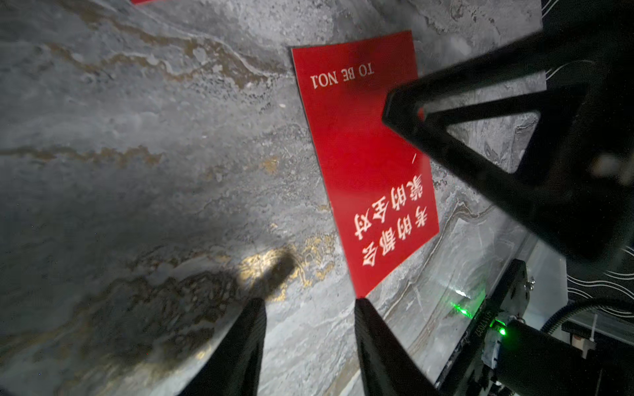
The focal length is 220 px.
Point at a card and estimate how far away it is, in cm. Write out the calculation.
Location: (375, 171)
Edges: (351, 42), (390, 271)
Apparent size = sqrt((390 - 351)^2 + (271 - 42)^2) = 232 px
Actual size: about 14.4 cm
Depth = focal length * actual size / apparent size = 220 * 14.4 / 232 = 13.7 cm
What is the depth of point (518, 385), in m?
0.214
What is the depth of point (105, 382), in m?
0.081
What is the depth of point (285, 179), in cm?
11.3
